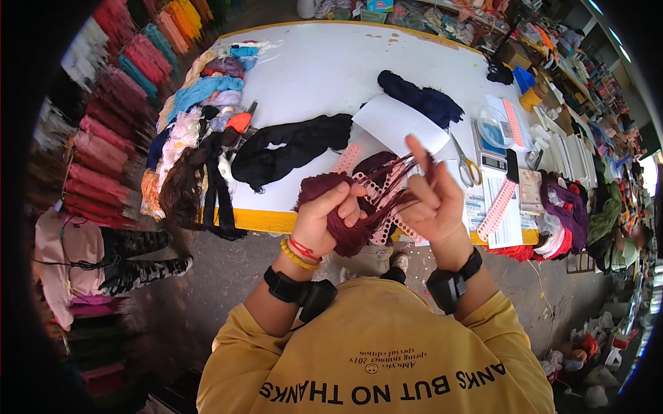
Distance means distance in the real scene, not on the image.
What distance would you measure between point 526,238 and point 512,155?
0.37 metres

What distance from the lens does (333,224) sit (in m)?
0.27

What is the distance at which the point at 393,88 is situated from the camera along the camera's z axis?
0.69 m

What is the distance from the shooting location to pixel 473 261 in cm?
25.6

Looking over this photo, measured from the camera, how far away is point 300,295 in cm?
27.7

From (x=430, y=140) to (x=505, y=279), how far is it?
1458 mm

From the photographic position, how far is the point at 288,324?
270mm

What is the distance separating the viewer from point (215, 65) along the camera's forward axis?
584 mm

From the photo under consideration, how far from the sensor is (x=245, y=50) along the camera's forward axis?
2.262ft

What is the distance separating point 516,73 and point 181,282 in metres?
2.66

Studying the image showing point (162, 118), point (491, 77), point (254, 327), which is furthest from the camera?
point (491, 77)

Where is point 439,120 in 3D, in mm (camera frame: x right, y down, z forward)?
(339, -344, 689)

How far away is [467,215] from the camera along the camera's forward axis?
65.9 cm

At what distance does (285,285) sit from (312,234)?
3.24 inches

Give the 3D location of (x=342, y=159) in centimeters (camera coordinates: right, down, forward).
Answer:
(-1.9, -17.0, 66.9)

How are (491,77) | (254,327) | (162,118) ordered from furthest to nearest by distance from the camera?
(491,77) > (162,118) > (254,327)

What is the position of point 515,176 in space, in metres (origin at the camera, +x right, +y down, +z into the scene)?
(0.734, -0.158, 0.717)

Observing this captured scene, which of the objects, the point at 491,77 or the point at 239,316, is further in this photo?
the point at 491,77

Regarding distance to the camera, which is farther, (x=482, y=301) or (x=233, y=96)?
(x=233, y=96)

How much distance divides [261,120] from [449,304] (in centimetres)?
77.5

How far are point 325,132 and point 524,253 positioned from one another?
1339 millimetres

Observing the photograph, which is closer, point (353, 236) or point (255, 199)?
point (353, 236)

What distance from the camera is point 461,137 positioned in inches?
28.78
